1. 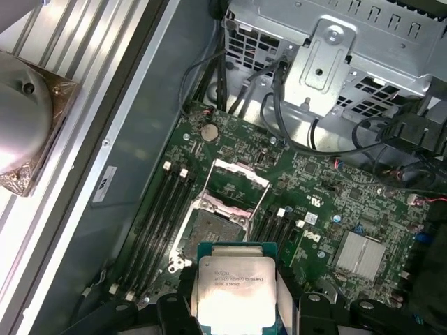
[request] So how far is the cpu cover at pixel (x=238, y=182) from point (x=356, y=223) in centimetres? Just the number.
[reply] 14.3
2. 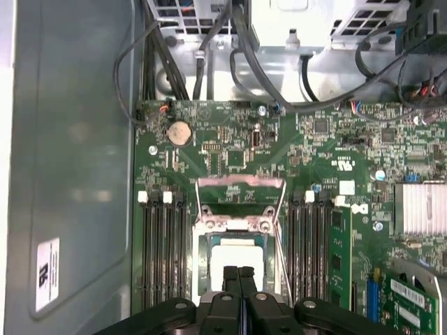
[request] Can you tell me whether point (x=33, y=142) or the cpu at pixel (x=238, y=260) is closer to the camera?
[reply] point (x=33, y=142)
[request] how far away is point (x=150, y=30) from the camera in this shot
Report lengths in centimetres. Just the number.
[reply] 23.0
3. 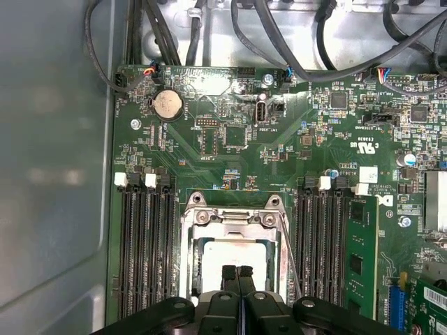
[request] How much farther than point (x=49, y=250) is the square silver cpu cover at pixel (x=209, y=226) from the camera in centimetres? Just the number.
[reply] 5.5
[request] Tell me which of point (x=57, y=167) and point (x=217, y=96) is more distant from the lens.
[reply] point (x=217, y=96)
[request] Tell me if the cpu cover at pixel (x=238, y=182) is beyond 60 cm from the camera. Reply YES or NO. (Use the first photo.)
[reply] NO
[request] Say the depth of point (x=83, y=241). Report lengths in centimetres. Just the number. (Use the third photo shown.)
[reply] 16.9
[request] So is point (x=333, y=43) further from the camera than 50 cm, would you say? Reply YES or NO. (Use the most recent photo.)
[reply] NO
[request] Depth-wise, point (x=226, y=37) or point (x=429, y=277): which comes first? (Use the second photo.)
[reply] point (x=429, y=277)
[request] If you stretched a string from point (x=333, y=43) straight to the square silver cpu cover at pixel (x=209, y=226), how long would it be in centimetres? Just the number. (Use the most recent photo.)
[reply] 16.8
